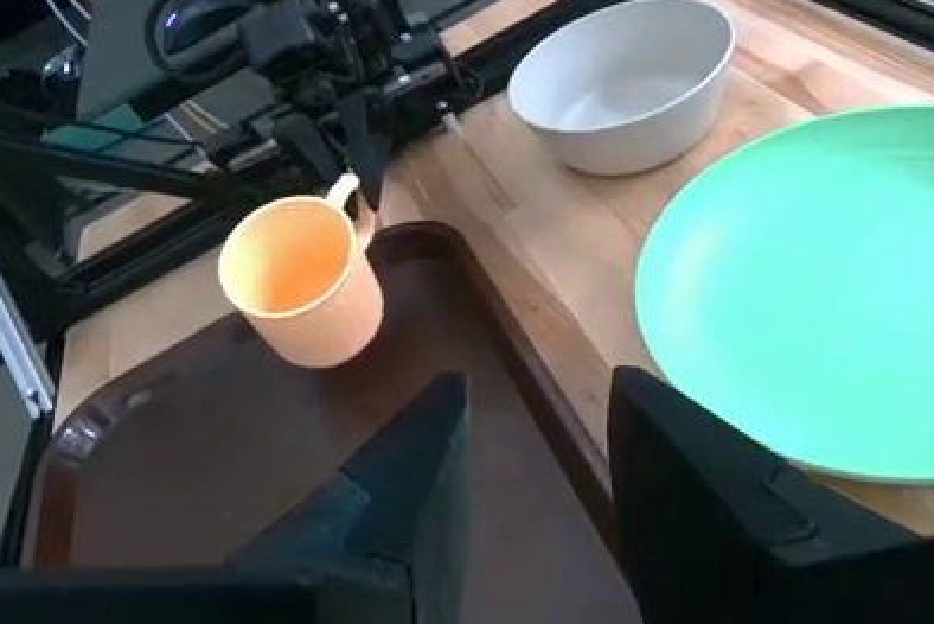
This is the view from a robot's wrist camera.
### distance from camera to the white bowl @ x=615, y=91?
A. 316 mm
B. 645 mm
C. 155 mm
B

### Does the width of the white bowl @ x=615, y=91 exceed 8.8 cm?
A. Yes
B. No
A

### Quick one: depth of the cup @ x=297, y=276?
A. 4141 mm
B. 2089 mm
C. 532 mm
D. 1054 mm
C

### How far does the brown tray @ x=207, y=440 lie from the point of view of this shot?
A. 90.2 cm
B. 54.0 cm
B

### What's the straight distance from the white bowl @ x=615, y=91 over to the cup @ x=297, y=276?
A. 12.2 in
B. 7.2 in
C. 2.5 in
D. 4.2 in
A

